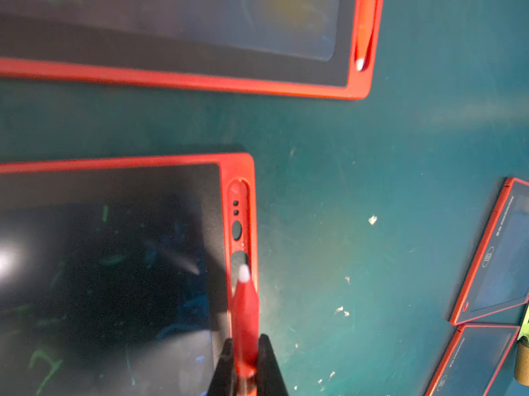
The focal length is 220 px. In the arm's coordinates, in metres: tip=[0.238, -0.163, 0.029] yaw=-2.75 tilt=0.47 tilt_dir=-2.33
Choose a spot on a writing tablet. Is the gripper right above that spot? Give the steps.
Writing tablet: pixel (69, 192)
Going straight down, the gripper lands at: (233, 321)
Gap right in the picture: about -0.053 m
Gap up in the picture: about 0.062 m
Picture right, in the arm's axes = (cos(yaw), sin(yaw)) = (cos(-2.75), sin(-2.75)) = (-0.924, -0.382)
Picture up, in the arm's axes = (-sin(yaw), cos(yaw)) = (0.382, -0.924)
Move = gap right * picture right + gap up * picture up = -0.053 * (-0.924, -0.382) + 0.062 * (0.382, -0.924) = (0.073, -0.037) m
New position = tip + move = (0.238, -0.163) + (0.073, -0.037) = (0.311, -0.200) m
Length of the move = sqrt(0.073^2 + (-0.037)^2) = 0.082 m
Lined up (within 0.02 m)? 0.082 >= 0.02, so no
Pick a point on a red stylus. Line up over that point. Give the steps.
Red stylus: pixel (246, 308)
Going straight down, the gripper lands at: (233, 321)
Gap right in the picture: about -0.004 m
Gap up in the picture: about 0.022 m
Picture right, in the arm's axes = (cos(yaw), sin(yaw)) = (cos(-2.75), sin(-2.75)) = (-0.924, -0.382)
Picture up, in the arm's axes = (-sin(yaw), cos(yaw)) = (0.382, -0.924)
Move = gap right * picture right + gap up * picture up = -0.004 * (-0.924, -0.382) + 0.022 * (0.382, -0.924) = (0.012, -0.019) m
New position = tip + move = (0.238, -0.163) + (0.012, -0.019) = (0.250, -0.182) m
Length of the move = sqrt(0.012^2 + (-0.019)^2) = 0.022 m
Already lined up (within 0.02 m)? 0.022 >= 0.02, so no
